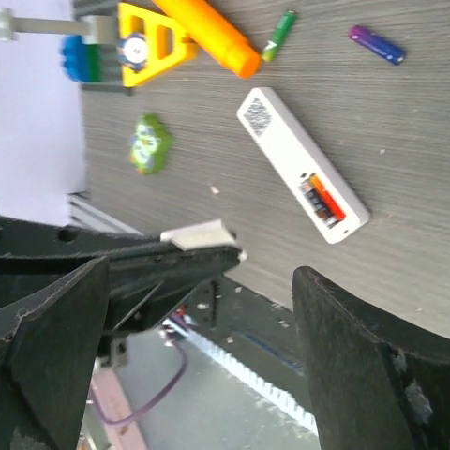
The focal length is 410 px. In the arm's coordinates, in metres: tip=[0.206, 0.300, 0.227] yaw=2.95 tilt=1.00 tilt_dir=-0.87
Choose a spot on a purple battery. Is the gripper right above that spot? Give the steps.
Purple battery: at (372, 41)
Where the gripper would land: (440, 188)
Error right in the image ≈ -0.057 m
Error up in the image ≈ 0.097 m
Image right, in the arm's axes = (cos(yaw), sin(yaw)) = (cos(2.95), sin(2.95)) = (-0.982, 0.190)
Image up, in the arm's axes = (-sin(yaw), cos(yaw)) = (-0.190, -0.982)
Move = error right × image right + error up × image up = -0.057 × (-0.982, 0.190) + 0.097 × (-0.190, -0.982) = (0.038, -0.106) m
Target = tip + move = (0.206, 0.300) + (0.038, -0.106) = (0.244, 0.194) m
Length of the move = √(0.038² + (-0.106)²) = 0.113 m
Lined up (within 0.02 m)? 0.113 ≥ 0.02, so no
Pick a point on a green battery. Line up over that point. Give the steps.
Green battery: at (276, 41)
Where the gripper would land: (440, 188)
Error right in the image ≈ -0.143 m
Error up in the image ≈ 0.103 m
Image right, in the arm's axes = (cos(yaw), sin(yaw)) = (cos(2.95), sin(2.95)) = (-0.982, 0.190)
Image up, in the arm's axes = (-sin(yaw), cos(yaw)) = (-0.190, -0.982)
Move = error right × image right + error up × image up = -0.143 × (-0.982, 0.190) + 0.103 × (-0.190, -0.982) = (0.121, -0.128) m
Target = tip + move = (0.206, 0.300) + (0.121, -0.128) = (0.327, 0.172) m
Length of the move = √(0.121² + (-0.128)²) = 0.176 m
Lined up to begin with (within 0.02 m)? 0.176 ≥ 0.02, so no
